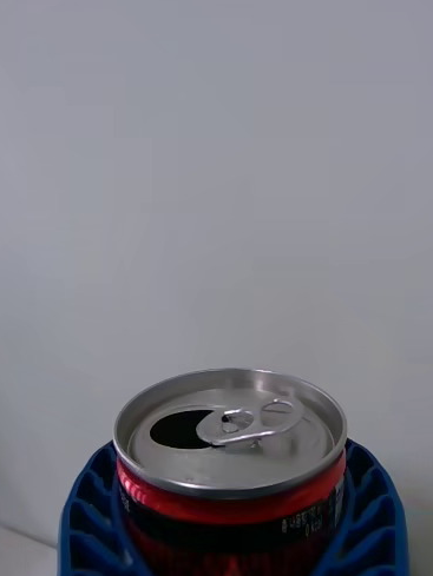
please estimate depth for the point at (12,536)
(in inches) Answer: 31.7 in
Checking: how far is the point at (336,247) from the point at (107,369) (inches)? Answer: 12.2 in
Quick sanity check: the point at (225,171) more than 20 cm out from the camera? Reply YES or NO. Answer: YES
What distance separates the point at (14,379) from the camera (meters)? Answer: 0.647 m
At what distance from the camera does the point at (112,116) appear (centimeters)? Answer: 38.8 cm
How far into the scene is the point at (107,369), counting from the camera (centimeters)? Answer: 51.0 cm
